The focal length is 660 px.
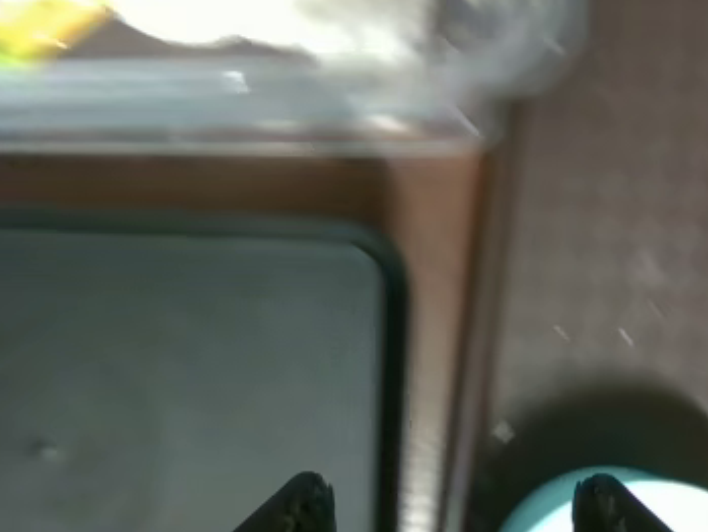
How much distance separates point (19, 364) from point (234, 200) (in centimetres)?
10.1

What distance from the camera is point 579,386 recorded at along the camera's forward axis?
261mm

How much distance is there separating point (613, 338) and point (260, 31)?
7.04 inches

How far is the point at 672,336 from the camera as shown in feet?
0.851

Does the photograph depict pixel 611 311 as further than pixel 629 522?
Yes

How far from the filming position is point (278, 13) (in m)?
0.229

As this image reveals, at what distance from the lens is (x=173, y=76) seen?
258 millimetres

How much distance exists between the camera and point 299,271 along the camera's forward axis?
262 mm

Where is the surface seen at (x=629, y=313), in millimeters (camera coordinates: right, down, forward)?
(114, 20, 259)

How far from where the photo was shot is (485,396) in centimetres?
26.3

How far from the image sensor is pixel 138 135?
26.1 centimetres

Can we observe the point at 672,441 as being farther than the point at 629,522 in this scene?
Yes

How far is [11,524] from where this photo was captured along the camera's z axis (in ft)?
0.883

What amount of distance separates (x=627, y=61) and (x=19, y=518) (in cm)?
29.7

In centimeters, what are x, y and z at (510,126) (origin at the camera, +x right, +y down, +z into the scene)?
(6.2, -5.5, 25.7)

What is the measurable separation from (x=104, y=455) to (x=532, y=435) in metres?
0.168

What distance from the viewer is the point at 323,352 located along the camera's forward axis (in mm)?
263

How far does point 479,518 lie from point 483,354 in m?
0.068

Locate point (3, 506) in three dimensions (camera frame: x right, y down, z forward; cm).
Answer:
(-13.1, 9.1, 26.9)

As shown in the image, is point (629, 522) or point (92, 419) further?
point (92, 419)

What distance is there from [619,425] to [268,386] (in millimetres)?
144
